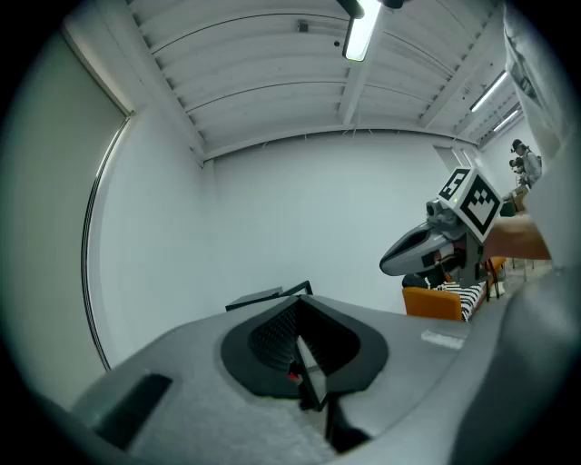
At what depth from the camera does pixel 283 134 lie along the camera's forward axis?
4.903ft

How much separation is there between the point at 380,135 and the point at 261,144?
1.930 metres

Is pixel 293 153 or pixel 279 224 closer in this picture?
pixel 279 224

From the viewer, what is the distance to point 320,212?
1.443 meters

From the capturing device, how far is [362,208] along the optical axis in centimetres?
148.0

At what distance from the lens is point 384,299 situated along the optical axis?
4.147ft

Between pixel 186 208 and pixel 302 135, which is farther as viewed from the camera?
pixel 302 135

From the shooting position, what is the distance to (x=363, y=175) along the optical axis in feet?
5.184

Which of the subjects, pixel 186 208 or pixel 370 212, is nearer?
pixel 186 208

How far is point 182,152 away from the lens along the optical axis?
1054 millimetres

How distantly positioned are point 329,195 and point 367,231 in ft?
1.924

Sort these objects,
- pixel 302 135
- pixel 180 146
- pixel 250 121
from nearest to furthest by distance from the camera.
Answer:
pixel 180 146, pixel 250 121, pixel 302 135

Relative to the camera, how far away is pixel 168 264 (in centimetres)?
70.2

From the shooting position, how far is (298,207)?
56.80 inches

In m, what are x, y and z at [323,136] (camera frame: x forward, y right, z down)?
(1.684, 0.437, -1.337)

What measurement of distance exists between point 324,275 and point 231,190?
136.5 cm

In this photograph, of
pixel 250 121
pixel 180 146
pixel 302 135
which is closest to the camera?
pixel 180 146

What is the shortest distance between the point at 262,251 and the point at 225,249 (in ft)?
1.278

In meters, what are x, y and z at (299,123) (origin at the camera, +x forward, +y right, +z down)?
(1.477, 0.083, -1.381)

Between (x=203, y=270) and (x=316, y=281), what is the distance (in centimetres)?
105.9

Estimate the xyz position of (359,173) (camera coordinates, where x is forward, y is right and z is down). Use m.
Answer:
(1.582, 0.851, -0.738)

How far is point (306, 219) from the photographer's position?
55.80 inches

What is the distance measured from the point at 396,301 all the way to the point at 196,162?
283.8 centimetres
